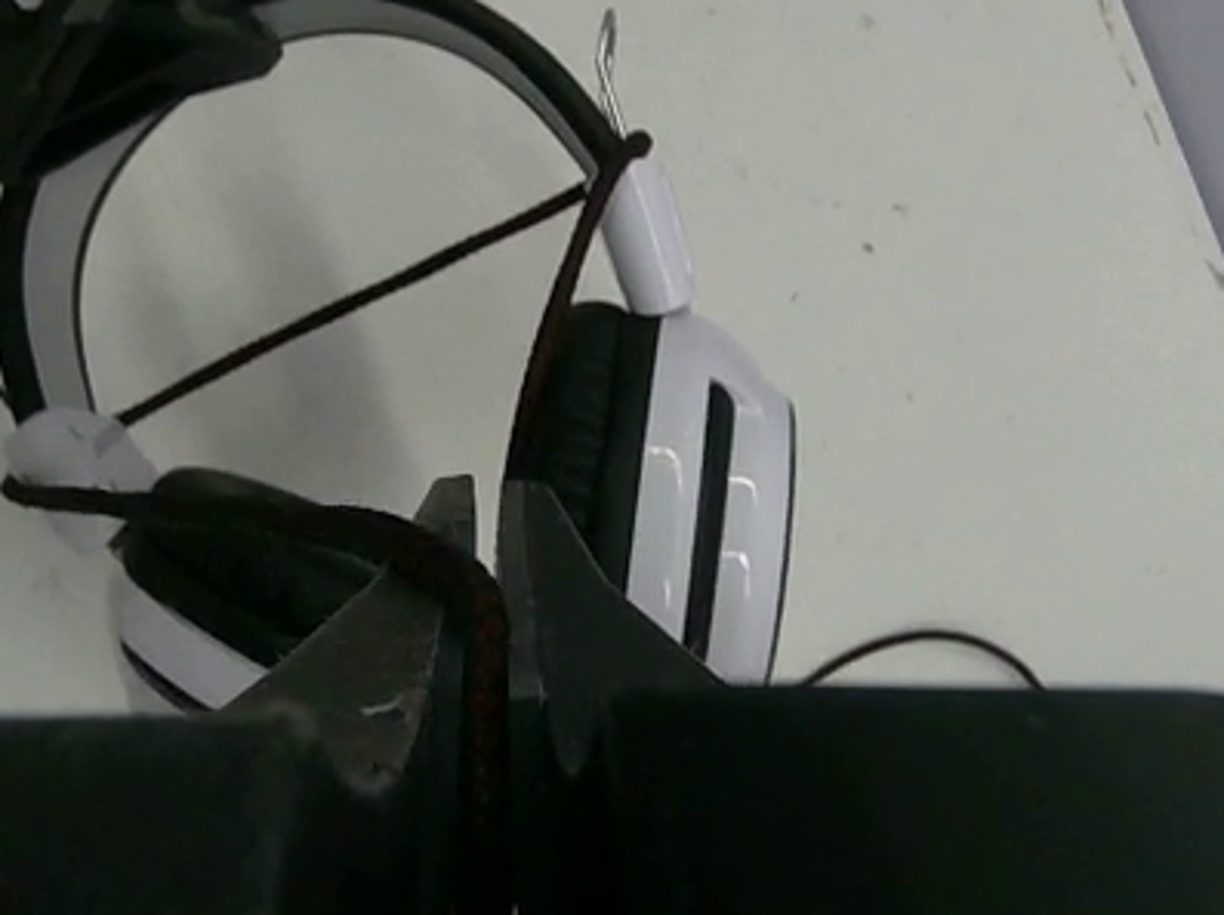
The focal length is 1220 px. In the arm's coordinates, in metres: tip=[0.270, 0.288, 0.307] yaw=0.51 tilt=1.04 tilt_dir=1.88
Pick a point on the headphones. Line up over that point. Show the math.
Headphones: at (661, 439)
Going straight down, the gripper lands at: (206, 497)
Gap right in the picture ≈ 0.068 m
Gap up in the picture ≈ 0.011 m
Picture right, in the arm's axes = (cos(yaw), sin(yaw)) = (cos(0.51), sin(0.51)) = (0.873, 0.488)
Picture up, in the arm's axes = (-sin(yaw), cos(yaw)) = (-0.488, 0.873)
Move = gap right × picture right + gap up × picture up = 0.068 × (0.873, 0.488) + 0.011 × (-0.488, 0.873) = (0.054, 0.043) m
Target = tip + move = (0.270, 0.288) + (0.054, 0.043) = (0.324, 0.331) m
Distance to move = √(0.054² + 0.043²) = 0.069 m
Lined up to begin with (within 0.02 m)? 0.069 ≥ 0.02, so no
